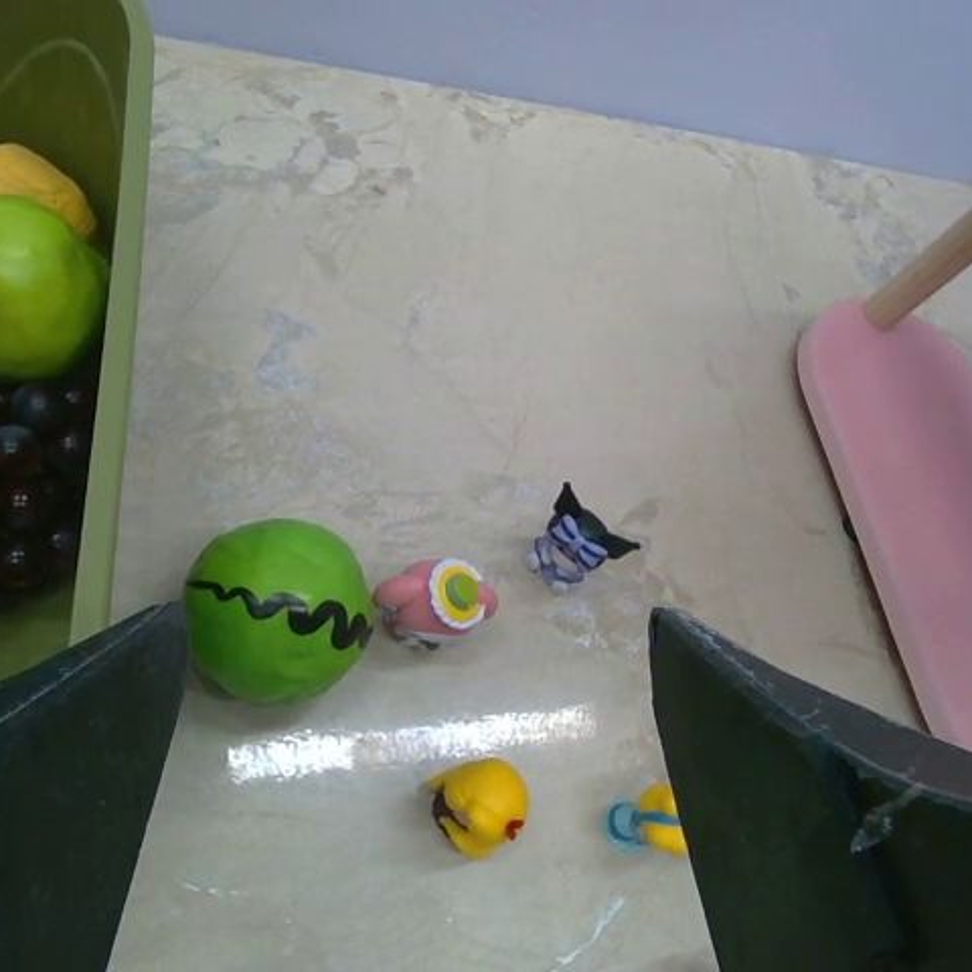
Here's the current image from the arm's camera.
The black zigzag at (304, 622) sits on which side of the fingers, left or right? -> left
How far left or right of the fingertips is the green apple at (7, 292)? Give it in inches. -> left 6.3 in
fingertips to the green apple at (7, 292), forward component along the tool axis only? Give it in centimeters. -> 17.0 cm
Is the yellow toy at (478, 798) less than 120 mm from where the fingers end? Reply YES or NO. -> NO
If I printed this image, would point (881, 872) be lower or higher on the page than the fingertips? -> lower
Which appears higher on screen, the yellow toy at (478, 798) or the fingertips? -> the fingertips
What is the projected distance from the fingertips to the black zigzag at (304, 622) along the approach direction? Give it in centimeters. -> 9.1 cm
